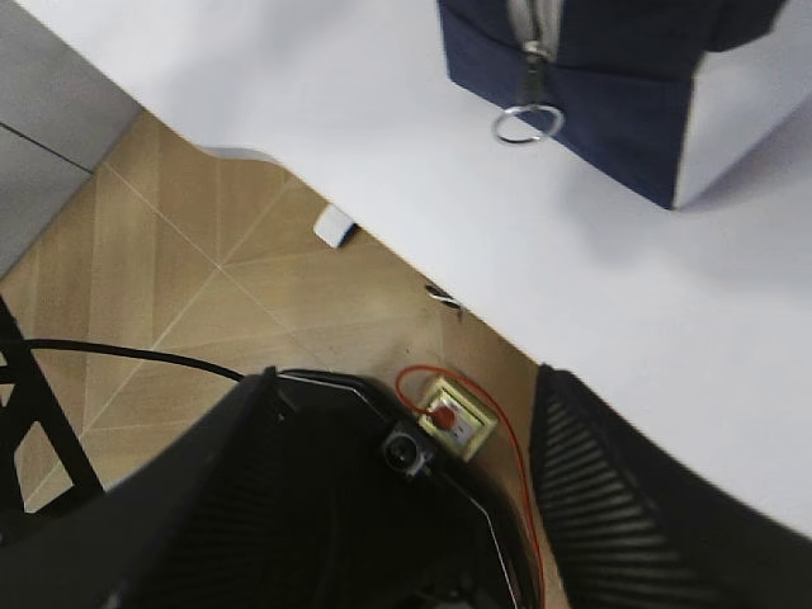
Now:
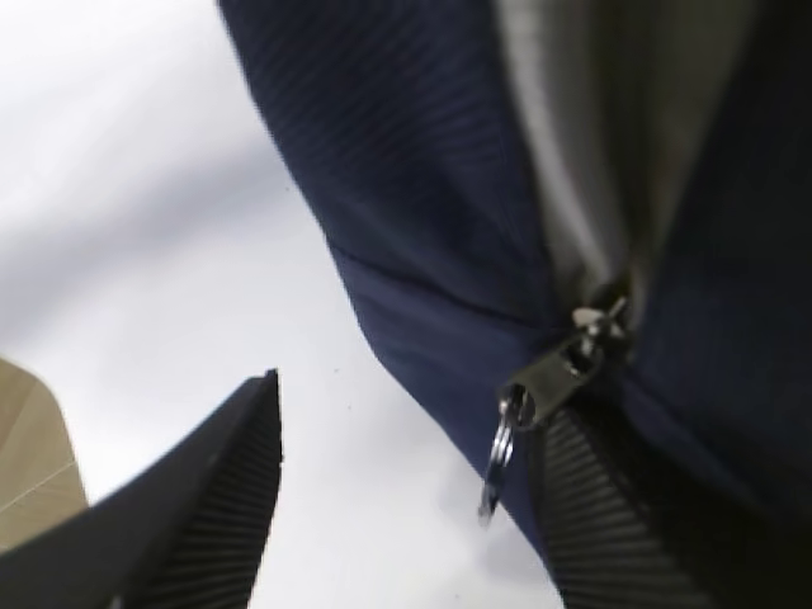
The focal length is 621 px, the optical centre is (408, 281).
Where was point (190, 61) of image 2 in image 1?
out of view
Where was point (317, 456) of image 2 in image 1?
[439, 128]
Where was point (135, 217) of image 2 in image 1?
[255, 38]
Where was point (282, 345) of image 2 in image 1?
[393, 80]
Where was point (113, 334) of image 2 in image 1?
[281, 110]
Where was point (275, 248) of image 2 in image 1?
[362, 26]
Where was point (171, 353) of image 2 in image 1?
[325, 107]
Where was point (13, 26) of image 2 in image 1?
out of view
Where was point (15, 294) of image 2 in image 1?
[199, 111]
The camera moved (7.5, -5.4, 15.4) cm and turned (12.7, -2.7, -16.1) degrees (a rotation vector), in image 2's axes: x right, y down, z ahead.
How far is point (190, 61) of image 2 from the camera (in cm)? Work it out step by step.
Same point in image 1: out of view, so can't triangulate
Estimated depth: about 31.9 cm
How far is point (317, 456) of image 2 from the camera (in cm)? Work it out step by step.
Same point in image 1: (439, 128)
Lens distortion: small
Without the rotation = (439, 128) rotated by (-12.7, 2.7, 16.1) degrees = (488, 285)
Parallax in x = 488 - 317 = 171 px
Pixels from centre = 488 - 408 = 80 px
Depth = (focal length * move right - pixels from centre * move ahead) / parallax = (621 * 7.5 - 80 * 15.4) / 171 = (4657.5 - 1232) / 171 = 3425.5 / 171 = 20.0 cm
